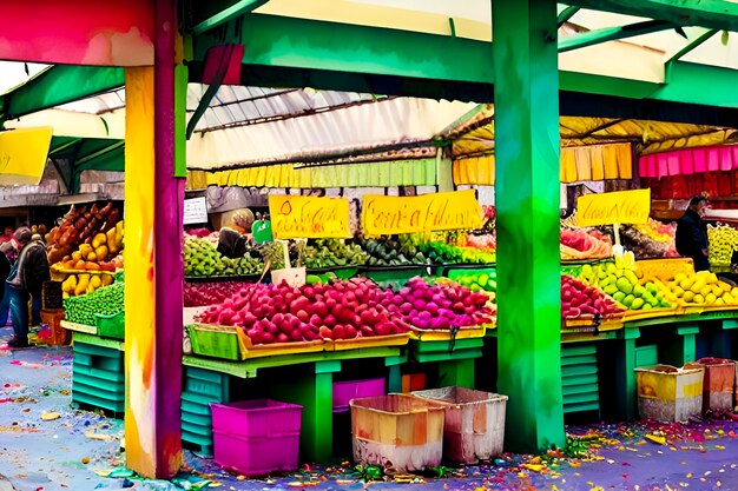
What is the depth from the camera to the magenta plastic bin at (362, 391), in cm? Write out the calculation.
Edge pixels: (332, 397), (385, 392)
Real size across the line of sight ≈ 39.2 cm
Size in pixels = √((385 - 332)² + (397 - 392)²) = 53 px
Focal length ≈ 970 px
Depth = focal length · real size / size in pixels = 970 · 39.2 / 53 = 717.4 cm
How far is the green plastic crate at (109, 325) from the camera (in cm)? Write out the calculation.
Edge pixels: (95, 325), (124, 325)
Real size across the line of sight ≈ 24.9 cm
Size in pixels = 124 - 95 = 29 px
Depth = focal length · real size / size in pixels = 970 · 24.9 / 29 = 832.9 cm
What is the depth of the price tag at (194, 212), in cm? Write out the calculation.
Edge pixels: (195, 197), (195, 224)
Real size across the line of sight ≈ 27.7 cm
Size in pixels = 224 - 197 = 27 px
Depth = focal length · real size / size in pixels = 970 · 27.7 / 27 = 995.1 cm
